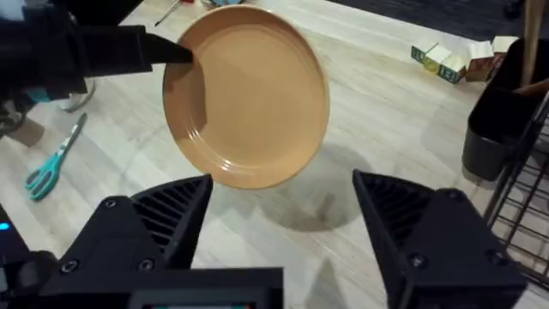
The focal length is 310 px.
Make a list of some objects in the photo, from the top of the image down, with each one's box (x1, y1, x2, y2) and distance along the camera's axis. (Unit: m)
- wooden utensil: [521, 0, 546, 87], 0.374 m
- small toy block: [492, 36, 518, 76], 0.455 m
- small toy block: [411, 39, 437, 64], 0.529 m
- black utensil holder: [462, 39, 549, 181], 0.421 m
- small toy block: [465, 41, 494, 82], 0.456 m
- small toy block: [424, 45, 451, 75], 0.512 m
- small toy block: [438, 53, 466, 83], 0.495 m
- black wire dish rack: [485, 110, 549, 290], 0.403 m
- teal scissors: [25, 113, 87, 200], 0.668 m

